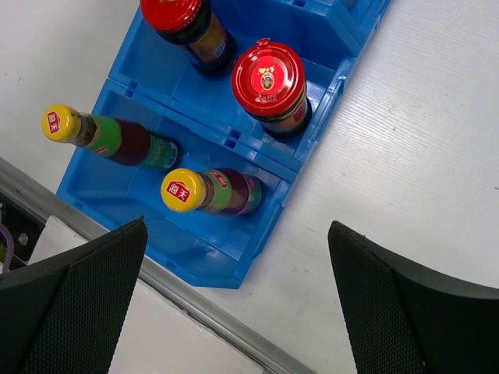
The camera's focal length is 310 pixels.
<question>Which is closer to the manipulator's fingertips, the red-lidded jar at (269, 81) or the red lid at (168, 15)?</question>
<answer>The red-lidded jar.</answer>
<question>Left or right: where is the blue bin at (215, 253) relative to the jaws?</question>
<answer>Left.</answer>
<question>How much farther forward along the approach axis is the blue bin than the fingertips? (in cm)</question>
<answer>Roughly 11.1 cm.</answer>
